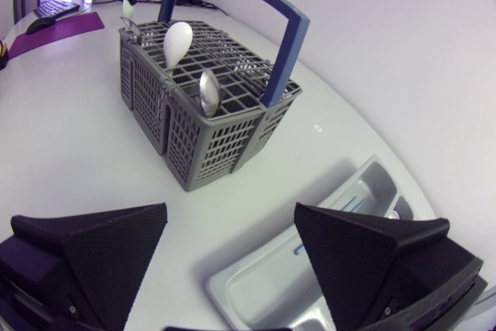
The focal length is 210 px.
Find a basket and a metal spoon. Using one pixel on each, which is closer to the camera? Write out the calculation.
Basket: pixel (206, 146), depth ≈ 17.7 cm
Metal spoon: pixel (209, 87), depth ≈ 14.0 cm
Depths: 14.0 < 17.7
Closer: metal spoon
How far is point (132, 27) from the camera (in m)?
0.18
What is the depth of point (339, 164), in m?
0.37
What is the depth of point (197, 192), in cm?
24.5
